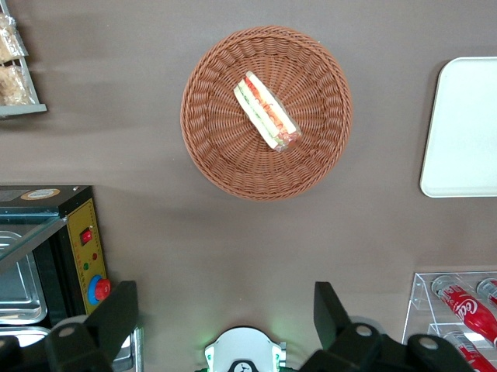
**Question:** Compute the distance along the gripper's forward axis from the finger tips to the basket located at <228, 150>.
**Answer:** 0.428 m.

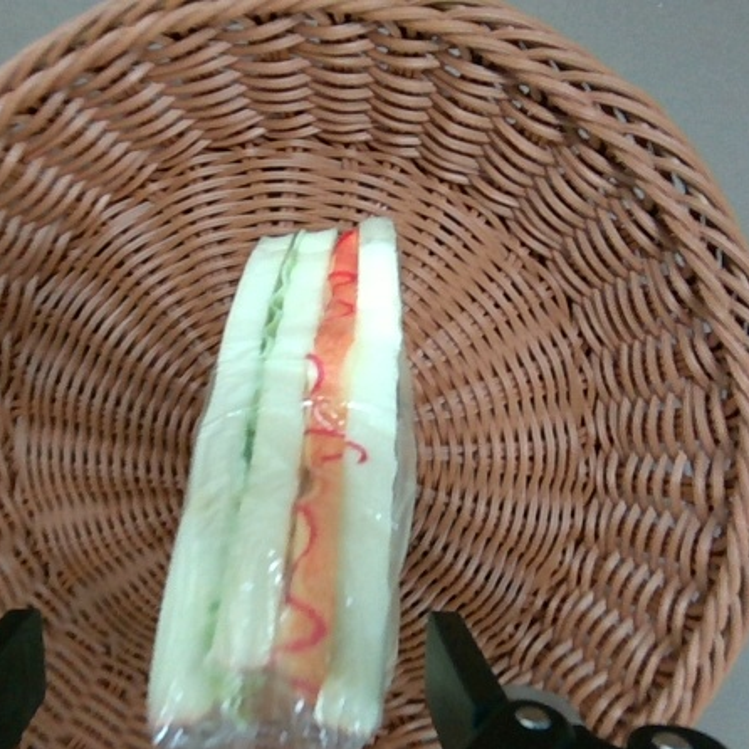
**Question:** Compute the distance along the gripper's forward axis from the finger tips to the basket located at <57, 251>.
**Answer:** 0.087 m.

